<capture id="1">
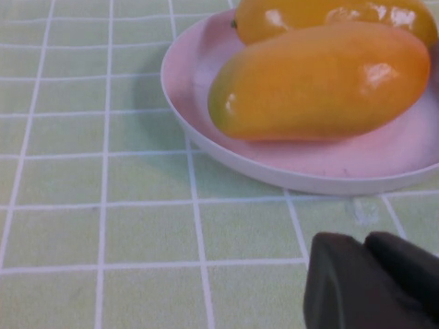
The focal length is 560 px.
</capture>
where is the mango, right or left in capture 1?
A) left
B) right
B

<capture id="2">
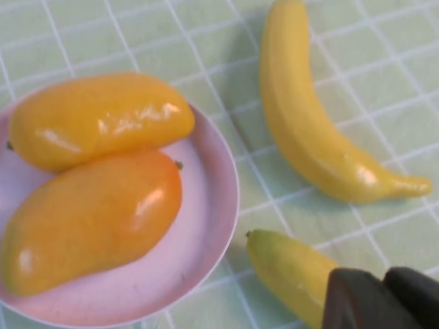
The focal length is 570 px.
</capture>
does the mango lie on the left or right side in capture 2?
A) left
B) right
A

